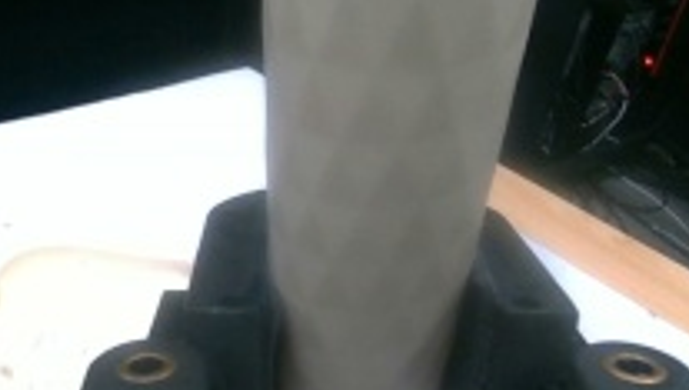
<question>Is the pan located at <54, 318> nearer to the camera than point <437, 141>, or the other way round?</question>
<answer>point <437, 141></answer>
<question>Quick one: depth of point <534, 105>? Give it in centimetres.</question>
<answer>~162 centimetres</answer>
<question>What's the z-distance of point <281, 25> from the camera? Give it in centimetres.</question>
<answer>~7 centimetres</answer>
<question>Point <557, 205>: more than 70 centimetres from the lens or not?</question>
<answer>nope</answer>
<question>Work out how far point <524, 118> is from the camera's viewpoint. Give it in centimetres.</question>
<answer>~164 centimetres</answer>
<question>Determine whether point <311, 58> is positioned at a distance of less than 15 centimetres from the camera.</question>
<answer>yep</answer>
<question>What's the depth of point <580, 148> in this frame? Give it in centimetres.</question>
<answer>~186 centimetres</answer>
